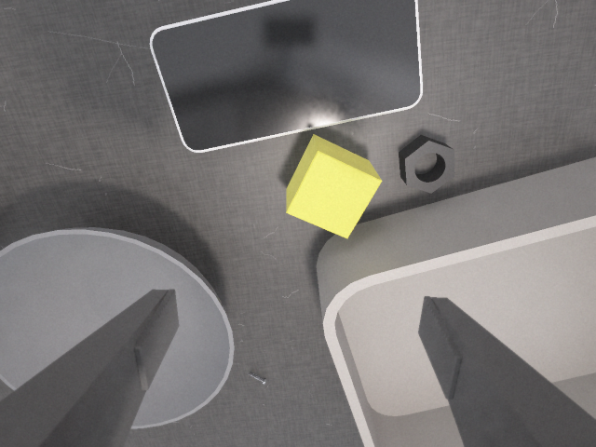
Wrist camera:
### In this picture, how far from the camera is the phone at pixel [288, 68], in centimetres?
23.5 cm

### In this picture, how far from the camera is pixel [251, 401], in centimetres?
37.2 cm

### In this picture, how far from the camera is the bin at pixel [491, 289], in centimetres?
31.6 cm

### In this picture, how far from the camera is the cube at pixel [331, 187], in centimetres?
23.2 cm

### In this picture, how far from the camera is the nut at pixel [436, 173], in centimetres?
26.5 cm

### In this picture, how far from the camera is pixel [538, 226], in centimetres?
22.3 cm

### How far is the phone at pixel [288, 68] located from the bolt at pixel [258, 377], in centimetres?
26.5 cm

